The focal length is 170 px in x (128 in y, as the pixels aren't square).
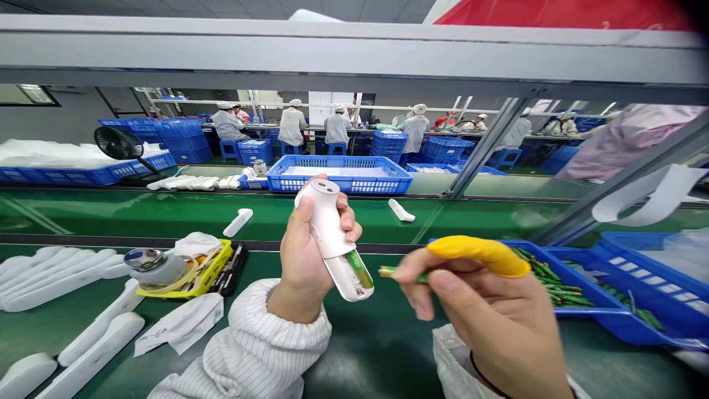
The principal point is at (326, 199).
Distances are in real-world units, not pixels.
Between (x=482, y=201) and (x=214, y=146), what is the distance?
4369 mm

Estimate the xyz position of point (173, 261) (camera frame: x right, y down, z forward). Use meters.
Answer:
(-0.270, 0.144, 0.305)

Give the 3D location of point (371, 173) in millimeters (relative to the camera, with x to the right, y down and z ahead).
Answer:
(266, -213, 1047)

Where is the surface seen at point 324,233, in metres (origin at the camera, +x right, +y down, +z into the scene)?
(-0.002, 0.040, 0.155)

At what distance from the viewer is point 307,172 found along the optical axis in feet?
3.45

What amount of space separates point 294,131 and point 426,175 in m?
2.46

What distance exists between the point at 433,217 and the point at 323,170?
0.66m

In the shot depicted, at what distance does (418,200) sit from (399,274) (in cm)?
76.8

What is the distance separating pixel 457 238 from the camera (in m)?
0.10

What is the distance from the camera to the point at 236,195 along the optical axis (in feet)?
2.62

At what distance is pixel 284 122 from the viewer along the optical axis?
3.12m

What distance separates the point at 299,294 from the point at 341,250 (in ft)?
0.19

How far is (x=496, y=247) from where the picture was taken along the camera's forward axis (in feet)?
0.32

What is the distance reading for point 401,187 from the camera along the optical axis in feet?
2.40

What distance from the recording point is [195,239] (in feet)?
1.23

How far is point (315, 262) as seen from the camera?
144 mm

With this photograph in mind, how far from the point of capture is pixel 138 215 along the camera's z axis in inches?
35.71
